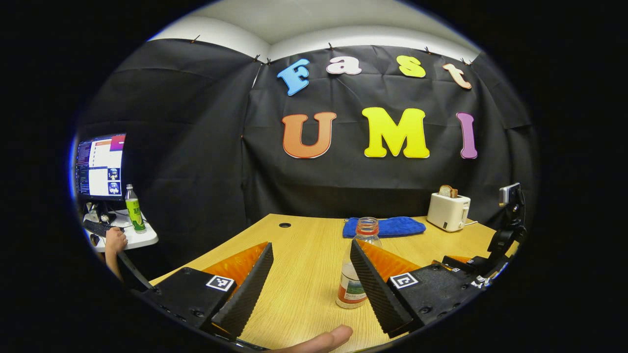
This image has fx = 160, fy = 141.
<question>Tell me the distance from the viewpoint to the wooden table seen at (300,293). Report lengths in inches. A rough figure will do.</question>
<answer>around 9 in</answer>
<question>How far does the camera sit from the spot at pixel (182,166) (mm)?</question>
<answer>around 527 mm</answer>
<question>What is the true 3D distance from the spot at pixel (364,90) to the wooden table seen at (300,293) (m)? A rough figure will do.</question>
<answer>around 0.95 m</answer>
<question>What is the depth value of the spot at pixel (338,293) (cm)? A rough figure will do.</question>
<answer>around 20 cm</answer>
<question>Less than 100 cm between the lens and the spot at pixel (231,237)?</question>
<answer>yep</answer>
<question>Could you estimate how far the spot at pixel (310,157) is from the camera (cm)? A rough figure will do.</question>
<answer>around 75 cm</answer>
